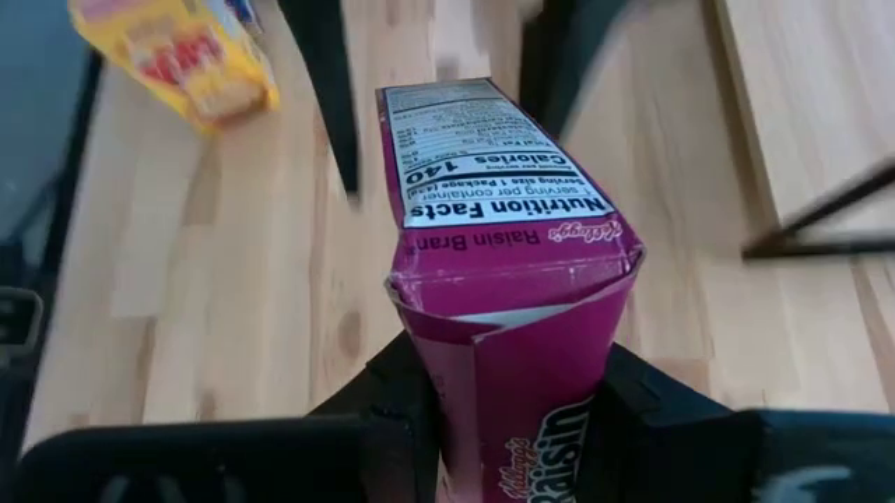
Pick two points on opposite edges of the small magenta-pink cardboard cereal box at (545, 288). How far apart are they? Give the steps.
Physical size ≈ 3.3 cm
Edge pixels: (392, 296), (631, 284)
Size in pixels = √((631 − 392)² + (296 − 284)²) = 239 px
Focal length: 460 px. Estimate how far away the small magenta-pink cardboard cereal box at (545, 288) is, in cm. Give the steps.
Distance = focal length × physical size / size in pixels = 460 × 3.3 / 239 = 6.4 cm
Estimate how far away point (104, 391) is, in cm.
33.6
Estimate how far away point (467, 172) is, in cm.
8.0
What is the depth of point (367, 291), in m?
0.33
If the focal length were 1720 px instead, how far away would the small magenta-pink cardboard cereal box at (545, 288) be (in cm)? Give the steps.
Distance = focal length × physical size / size in pixels = 1720 × 3.3 / 239 = 23.7 cm
